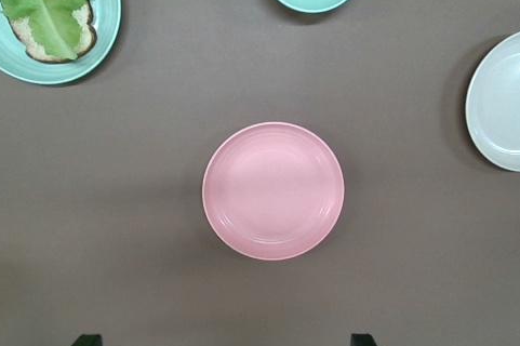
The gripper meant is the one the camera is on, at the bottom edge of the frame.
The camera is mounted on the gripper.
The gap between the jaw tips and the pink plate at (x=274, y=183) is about 45 cm.
